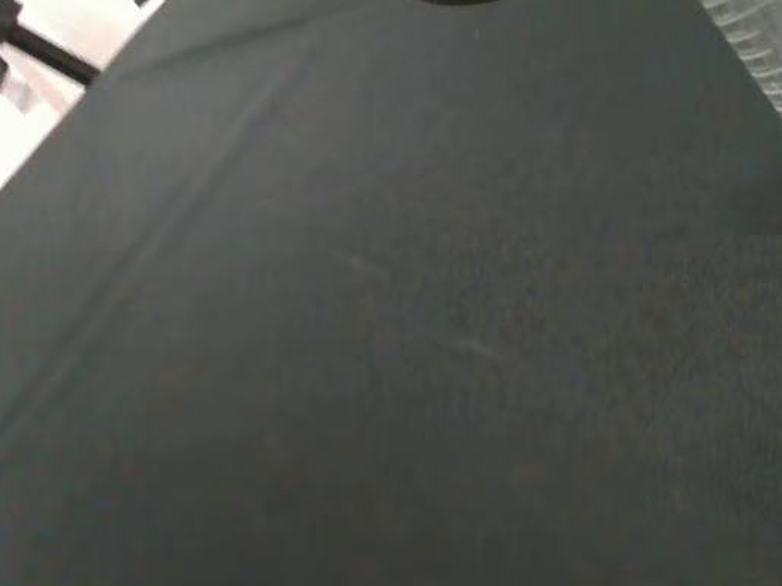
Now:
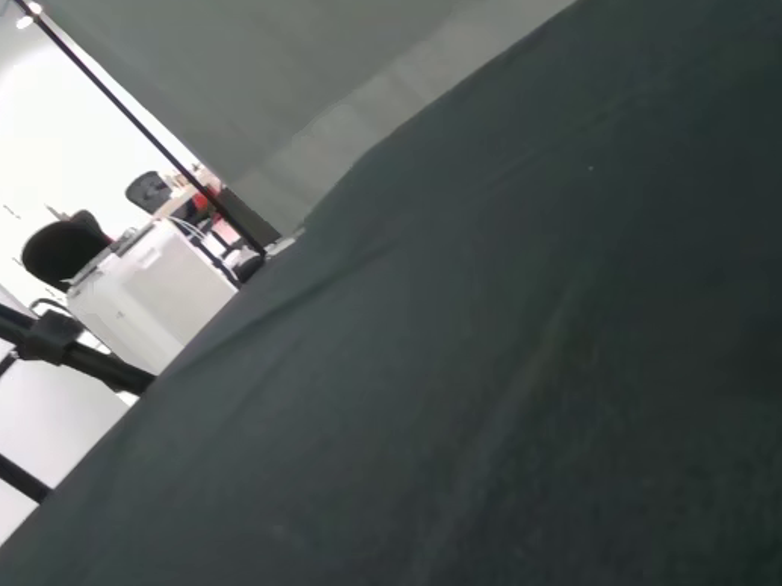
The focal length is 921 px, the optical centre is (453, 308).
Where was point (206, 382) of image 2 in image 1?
[183, 94]
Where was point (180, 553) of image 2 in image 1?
[239, 261]
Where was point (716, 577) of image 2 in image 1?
[721, 339]
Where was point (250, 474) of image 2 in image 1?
[291, 204]
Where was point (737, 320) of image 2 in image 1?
[734, 172]
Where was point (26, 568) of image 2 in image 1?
[28, 245]
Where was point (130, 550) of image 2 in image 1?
[172, 249]
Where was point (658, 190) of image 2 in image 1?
[665, 32]
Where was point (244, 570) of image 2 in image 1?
[321, 285]
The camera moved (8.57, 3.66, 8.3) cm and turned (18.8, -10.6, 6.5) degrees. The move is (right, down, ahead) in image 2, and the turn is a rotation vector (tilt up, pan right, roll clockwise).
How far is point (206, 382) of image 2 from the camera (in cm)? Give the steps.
Same point in image 1: (183, 94)
Lens distortion: small
With the camera's turn undone = (183, 94) rotated by (-18.8, 10.6, -6.5) degrees = (360, 423)
Parallax in x = 360 - 206 = 154 px
Pixels from centre = 360 - 453 = -93 px
Depth = (focal length · move right - pixels from centre · move ahead) / parallax = (921 · 8.57 - (-93) · 8.3) / 154 = (7892.97 - (-771.9)) / 154 = 8664.87 / 154 = 56.3 cm
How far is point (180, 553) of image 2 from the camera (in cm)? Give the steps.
Same point in image 1: (239, 261)
Lens distortion: small
With the camera's turn undone = (239, 261) rotated by (-18.8, 10.6, -6.5) degrees = (423, 583)
Parallax in x = 423 - 180 = 243 px
Pixels from centre = 423 - 453 = -30 px
Depth = (focal length · move right - pixels from centre · move ahead) / parallax = (921 · 8.57 - (-30) · 8.3) / 243 = (7892.97 - (-249)) / 243 = 8141.97 / 243 = 33.5 cm
